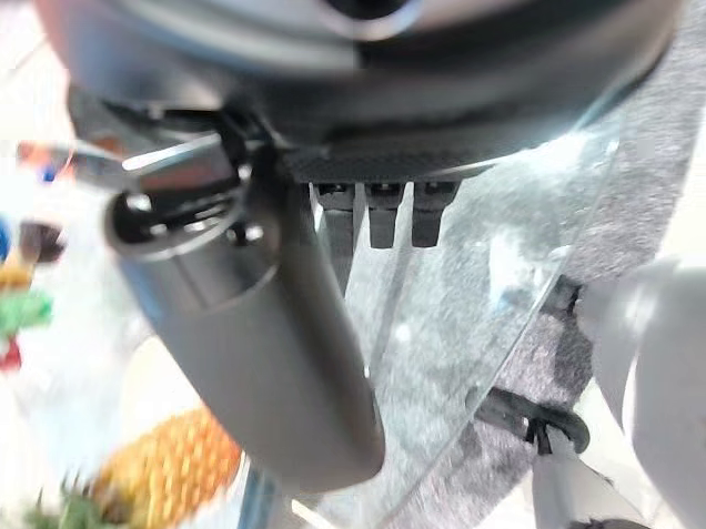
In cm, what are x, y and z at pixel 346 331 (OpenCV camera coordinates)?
(-0.2, 1.5, 7.5)

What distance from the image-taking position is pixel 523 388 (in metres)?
0.594

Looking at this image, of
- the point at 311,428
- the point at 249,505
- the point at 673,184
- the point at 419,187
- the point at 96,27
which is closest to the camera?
the point at 96,27

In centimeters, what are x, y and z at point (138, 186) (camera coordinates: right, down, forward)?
(-3.3, -1.2, 5.1)

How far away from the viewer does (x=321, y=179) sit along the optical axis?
0.067 meters

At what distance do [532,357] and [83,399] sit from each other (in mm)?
760

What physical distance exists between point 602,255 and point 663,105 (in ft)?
0.781

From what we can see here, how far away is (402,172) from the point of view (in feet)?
0.212

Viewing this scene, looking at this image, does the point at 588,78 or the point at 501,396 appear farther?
the point at 501,396

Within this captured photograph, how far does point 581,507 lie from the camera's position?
322 millimetres

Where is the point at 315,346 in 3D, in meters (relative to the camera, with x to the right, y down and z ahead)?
(-0.008, 0.016, 0.065)

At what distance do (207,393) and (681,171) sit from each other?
0.708 m

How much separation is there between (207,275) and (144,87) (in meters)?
0.026

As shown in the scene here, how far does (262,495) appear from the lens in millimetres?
368

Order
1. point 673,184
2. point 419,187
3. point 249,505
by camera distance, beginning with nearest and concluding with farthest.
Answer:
point 419,187 → point 249,505 → point 673,184

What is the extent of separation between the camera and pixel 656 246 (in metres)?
0.528

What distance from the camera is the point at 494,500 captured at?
0.595m

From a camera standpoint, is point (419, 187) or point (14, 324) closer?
point (419, 187)

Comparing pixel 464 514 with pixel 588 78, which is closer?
pixel 588 78

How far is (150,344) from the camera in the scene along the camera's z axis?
45.9 cm

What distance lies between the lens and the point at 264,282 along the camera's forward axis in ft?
0.177

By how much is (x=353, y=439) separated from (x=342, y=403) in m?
0.014

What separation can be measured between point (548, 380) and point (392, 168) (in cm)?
65.4
